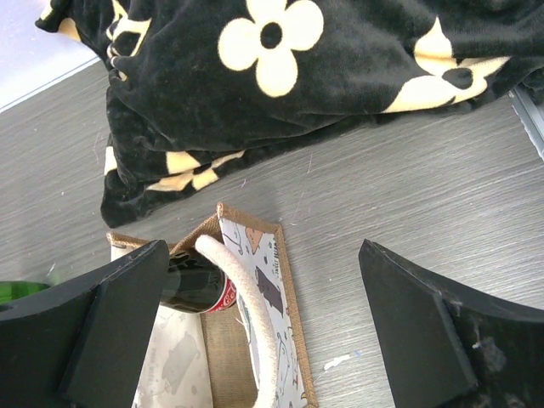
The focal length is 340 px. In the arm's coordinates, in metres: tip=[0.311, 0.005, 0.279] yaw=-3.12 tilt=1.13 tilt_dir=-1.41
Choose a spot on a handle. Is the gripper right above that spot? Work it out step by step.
Handle: at (206, 246)
Going straight down, the gripper lands at: (331, 273)
Gap right in the picture: about -0.046 m
Gap up in the picture: about 0.007 m
Picture right, in the arm's axes = (cos(yaw), sin(yaw)) = (cos(-3.12), sin(-3.12)) = (-1.000, -0.022)
Picture up, in the arm's axes = (-sin(yaw), cos(yaw)) = (0.022, -1.000)
Move = gap right * picture right + gap up * picture up = -0.046 * (-1.000, -0.022) + 0.007 * (0.022, -1.000) = (0.046, -0.006) m
Target = tip + move = (0.311, 0.005) + (0.046, -0.006) = (0.357, -0.001) m
Length of the move = sqrt(0.046^2 + (-0.006)^2) = 0.046 m
Lined up (within 0.02 m)? 0.046 >= 0.02, so no
